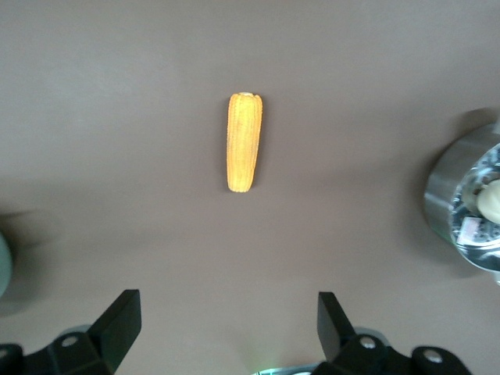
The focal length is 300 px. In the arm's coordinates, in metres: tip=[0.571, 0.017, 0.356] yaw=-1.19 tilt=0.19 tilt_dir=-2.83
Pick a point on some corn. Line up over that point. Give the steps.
Corn: at (245, 105)
Where the gripper would land: (245, 164)
Gap right in the image ≈ 0.002 m
Gap up in the image ≈ 0.090 m
Image right, in the arm's axes = (cos(yaw), sin(yaw)) = (cos(-1.19), sin(-1.19)) = (0.372, -0.928)
Image up, in the arm's axes = (-sin(yaw), cos(yaw)) = (0.928, 0.372)
Move = gap right × image right + gap up × image up = 0.002 × (0.372, -0.928) + 0.090 × (0.928, 0.372) = (0.084, 0.032) m
Target = tip + move = (0.571, 0.017) + (0.084, 0.032) = (0.655, 0.049) m
Length of the move = √(0.084² + 0.032²) = 0.090 m
Lined up before moving (within 0.02 m)? 0.090 ≥ 0.02, so no
